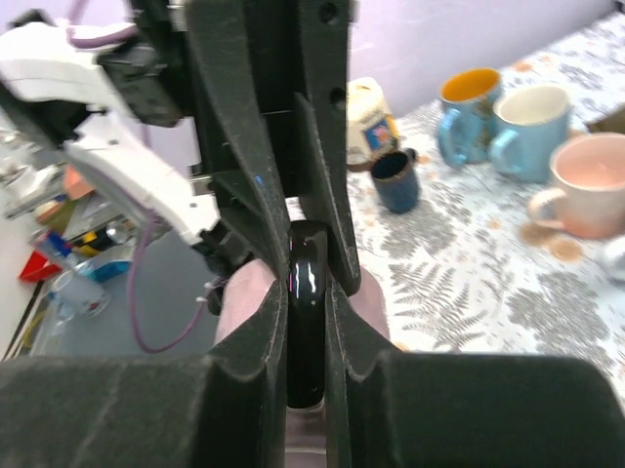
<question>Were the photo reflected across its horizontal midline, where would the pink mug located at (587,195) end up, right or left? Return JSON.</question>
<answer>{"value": "right"}</answer>
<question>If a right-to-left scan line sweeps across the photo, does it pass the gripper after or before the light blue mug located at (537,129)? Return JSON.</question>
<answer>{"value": "after"}</answer>
